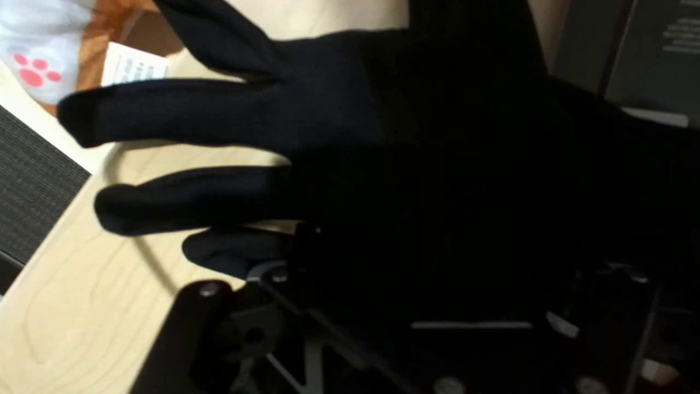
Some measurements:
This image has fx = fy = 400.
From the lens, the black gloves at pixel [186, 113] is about 14.1 centimetres away.
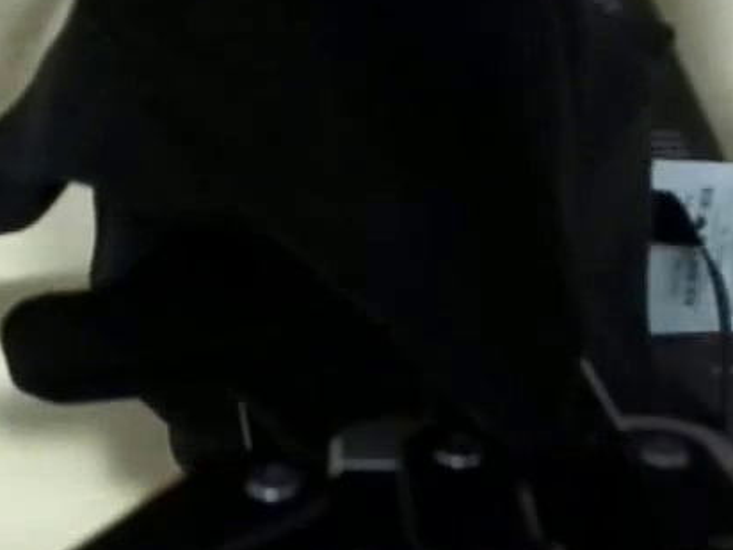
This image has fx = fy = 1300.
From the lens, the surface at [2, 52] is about 34.5 centimetres away.
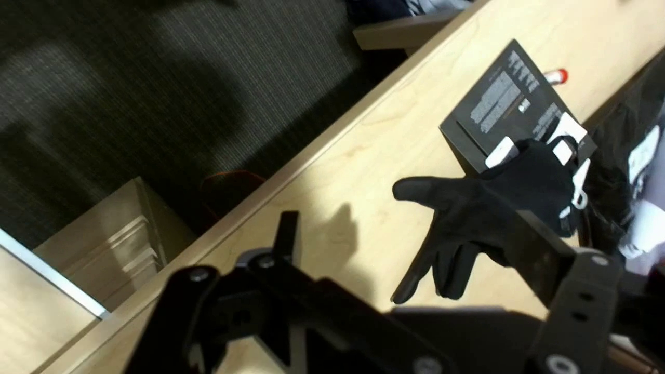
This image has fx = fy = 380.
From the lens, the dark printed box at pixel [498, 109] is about 40.0 centimetres away.
